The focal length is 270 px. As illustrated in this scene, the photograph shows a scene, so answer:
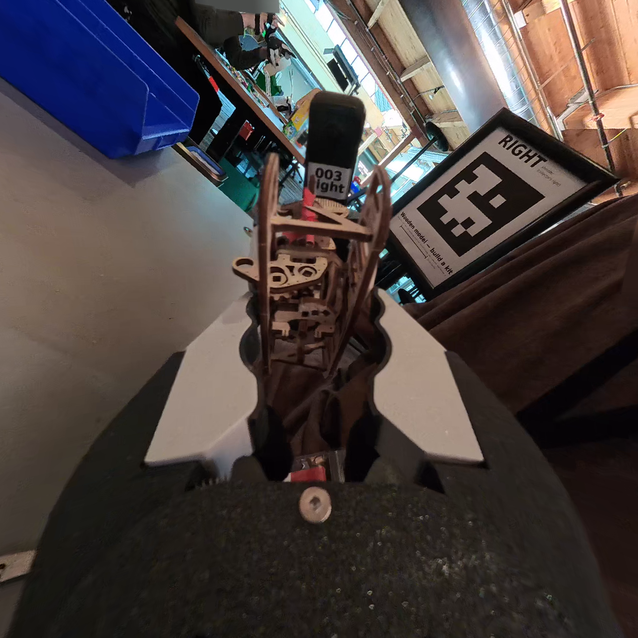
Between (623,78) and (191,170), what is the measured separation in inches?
179.51

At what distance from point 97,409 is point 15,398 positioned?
3.6cm

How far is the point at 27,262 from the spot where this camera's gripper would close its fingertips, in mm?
209

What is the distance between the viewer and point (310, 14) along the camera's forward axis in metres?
4.906

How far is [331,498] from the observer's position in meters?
0.051

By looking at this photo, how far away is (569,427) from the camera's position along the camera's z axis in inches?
7.57

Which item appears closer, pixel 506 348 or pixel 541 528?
pixel 541 528

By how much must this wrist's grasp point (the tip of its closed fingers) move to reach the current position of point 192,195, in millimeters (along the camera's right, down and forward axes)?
(-207, -189, 286)

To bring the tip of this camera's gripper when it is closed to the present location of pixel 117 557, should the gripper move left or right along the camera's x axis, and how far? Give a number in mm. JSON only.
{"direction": "left", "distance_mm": 33}

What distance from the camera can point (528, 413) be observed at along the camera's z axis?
0.212 metres

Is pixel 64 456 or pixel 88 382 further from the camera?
pixel 88 382

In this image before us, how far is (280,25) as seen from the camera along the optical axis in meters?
4.504

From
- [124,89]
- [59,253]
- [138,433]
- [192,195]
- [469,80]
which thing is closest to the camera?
[138,433]

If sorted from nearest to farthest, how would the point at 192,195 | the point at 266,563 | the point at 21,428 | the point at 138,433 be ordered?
the point at 266,563
the point at 138,433
the point at 21,428
the point at 192,195

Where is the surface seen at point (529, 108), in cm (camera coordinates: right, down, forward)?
(230.2, -229.8, 292.2)

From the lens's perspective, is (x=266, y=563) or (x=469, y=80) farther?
(x=469, y=80)

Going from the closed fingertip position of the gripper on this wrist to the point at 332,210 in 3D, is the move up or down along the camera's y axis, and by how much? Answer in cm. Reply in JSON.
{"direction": "up", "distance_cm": 6.7}

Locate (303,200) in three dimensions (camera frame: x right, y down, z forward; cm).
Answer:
(-0.9, -7.1, 16.1)

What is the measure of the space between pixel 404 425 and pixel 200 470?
0.163ft

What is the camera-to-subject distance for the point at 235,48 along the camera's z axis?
1.515 m

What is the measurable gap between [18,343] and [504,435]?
239 mm

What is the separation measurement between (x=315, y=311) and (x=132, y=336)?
0.538 feet

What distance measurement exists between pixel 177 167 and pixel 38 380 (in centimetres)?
43.3

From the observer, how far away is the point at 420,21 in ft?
9.908

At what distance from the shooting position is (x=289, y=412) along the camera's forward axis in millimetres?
301

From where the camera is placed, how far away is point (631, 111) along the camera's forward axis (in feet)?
8.289

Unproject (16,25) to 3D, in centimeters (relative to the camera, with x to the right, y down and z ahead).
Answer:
(-28.9, -28.1, 25.6)
